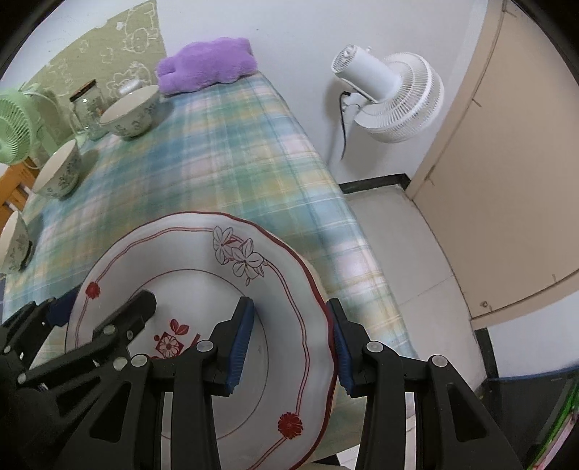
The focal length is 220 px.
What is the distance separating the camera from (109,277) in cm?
11.9

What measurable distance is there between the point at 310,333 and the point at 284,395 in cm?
3.6

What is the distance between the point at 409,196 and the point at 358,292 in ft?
3.903

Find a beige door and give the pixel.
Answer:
[513,162]

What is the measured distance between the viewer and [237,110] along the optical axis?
31.9cm

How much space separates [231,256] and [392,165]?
44.73 inches

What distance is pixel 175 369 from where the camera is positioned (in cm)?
6.5

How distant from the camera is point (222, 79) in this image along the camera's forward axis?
36.7 cm

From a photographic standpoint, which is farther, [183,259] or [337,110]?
[337,110]

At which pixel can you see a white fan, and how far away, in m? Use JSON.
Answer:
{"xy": [391, 97], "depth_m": 0.399}

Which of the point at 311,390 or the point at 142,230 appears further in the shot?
the point at 142,230

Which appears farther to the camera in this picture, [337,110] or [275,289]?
[337,110]

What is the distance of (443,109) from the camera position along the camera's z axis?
0.635 meters

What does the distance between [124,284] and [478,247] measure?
1.158 metres

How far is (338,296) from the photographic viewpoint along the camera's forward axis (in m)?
0.188

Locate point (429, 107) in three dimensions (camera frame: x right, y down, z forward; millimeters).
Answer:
(307, -304, 340)

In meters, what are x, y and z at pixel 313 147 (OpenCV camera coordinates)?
(0.035, -0.134, 0.278)

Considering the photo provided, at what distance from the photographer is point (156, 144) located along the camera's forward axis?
0.937ft

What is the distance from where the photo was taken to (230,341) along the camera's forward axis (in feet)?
0.262

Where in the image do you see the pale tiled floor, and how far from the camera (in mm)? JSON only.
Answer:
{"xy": [409, 231], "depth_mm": 1047}
